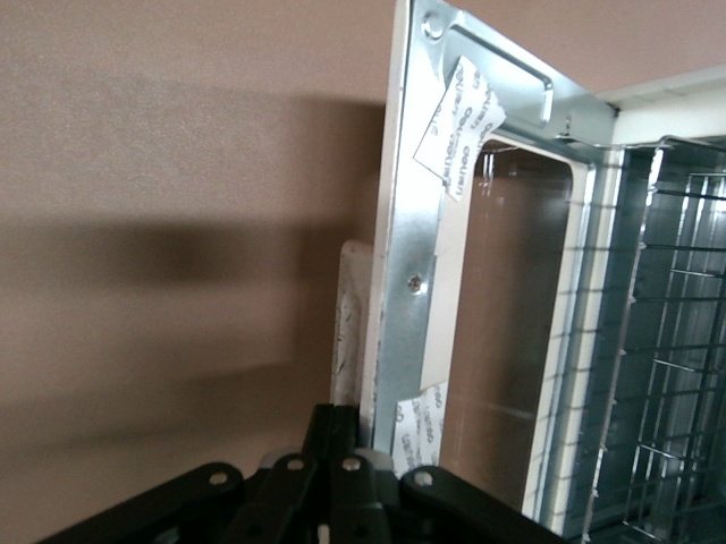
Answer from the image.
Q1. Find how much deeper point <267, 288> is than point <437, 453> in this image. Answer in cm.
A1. 6.0

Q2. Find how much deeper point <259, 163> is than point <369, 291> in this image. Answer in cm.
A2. 5.1

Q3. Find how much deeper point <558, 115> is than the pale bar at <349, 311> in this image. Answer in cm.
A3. 2.5

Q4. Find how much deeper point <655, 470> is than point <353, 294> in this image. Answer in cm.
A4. 14.3

